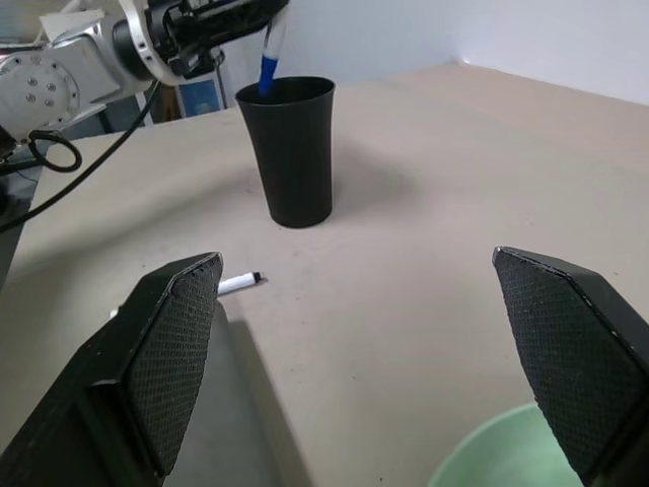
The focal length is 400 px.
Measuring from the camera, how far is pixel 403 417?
0.21 meters

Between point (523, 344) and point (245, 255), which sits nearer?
point (523, 344)

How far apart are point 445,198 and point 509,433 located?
0.825 feet

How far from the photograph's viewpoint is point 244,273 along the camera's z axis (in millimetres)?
328

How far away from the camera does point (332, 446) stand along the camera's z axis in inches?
7.89

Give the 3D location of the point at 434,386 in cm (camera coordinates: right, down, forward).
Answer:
(6.4, 8.0, 22.4)

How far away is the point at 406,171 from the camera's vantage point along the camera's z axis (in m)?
0.45

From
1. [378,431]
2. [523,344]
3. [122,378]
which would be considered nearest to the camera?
[122,378]

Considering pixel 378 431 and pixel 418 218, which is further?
pixel 418 218

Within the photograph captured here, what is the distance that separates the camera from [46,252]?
1.254ft

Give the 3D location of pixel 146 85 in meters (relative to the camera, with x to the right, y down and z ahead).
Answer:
(-0.154, -0.139, 0.353)

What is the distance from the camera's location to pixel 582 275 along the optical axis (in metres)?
0.07

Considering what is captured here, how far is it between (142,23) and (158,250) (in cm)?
18.5

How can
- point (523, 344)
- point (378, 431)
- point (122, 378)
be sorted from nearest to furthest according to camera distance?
point (122, 378)
point (523, 344)
point (378, 431)

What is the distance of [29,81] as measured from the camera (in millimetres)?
307

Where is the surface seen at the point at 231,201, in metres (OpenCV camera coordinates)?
(-0.094, -0.044, 0.427)

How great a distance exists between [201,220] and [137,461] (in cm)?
35.4

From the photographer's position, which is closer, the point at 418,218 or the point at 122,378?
the point at 122,378

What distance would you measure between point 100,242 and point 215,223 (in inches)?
4.36

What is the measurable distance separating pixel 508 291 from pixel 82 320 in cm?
30.7

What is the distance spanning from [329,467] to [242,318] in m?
0.12

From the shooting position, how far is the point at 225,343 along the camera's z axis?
0.26 m

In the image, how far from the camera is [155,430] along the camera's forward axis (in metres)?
0.06
